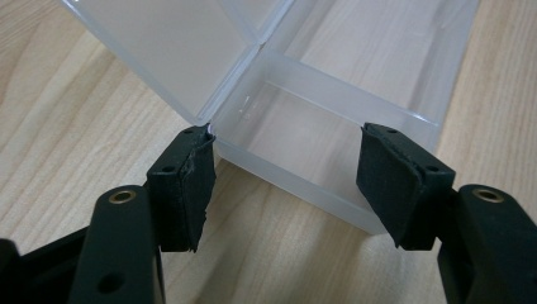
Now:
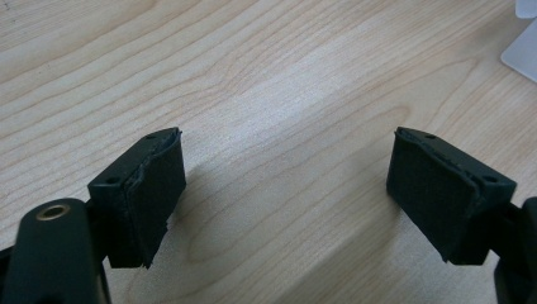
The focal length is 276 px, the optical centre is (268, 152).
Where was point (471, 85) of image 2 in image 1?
[270, 222]
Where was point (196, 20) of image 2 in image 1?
out of view
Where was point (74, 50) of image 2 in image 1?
out of view
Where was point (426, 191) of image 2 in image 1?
on the gripper
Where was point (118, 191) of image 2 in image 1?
on the gripper
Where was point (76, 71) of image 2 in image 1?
out of view
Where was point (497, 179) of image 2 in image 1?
on the gripper
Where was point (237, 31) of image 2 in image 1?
out of view
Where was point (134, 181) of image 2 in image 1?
on the gripper
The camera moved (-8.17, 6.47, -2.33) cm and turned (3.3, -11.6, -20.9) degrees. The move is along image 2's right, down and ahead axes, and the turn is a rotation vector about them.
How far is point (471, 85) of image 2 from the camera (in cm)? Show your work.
In image 1: (270, 222)
Lens distortion: small
Corrected for the turn = (270, 222) rotated by (-3.3, 11.6, 20.9) degrees = (297, 246)
Parallax in x = 297 - 471 = -174 px
Pixels from centre = 297 - 268 = 29 px
Depth = (focal length × move right - pixels from centre × move ahead) / parallax = (276 × (-8.17) - 29 × (-2.33)) / (-174) = (-2254.92 - (-67.57)) / (-174) = -2187.35 / (-174) = 12.6 cm
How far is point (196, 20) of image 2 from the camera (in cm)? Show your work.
In image 1: out of view, so can't triangulate
Depth by eye ≈ 13.7 cm
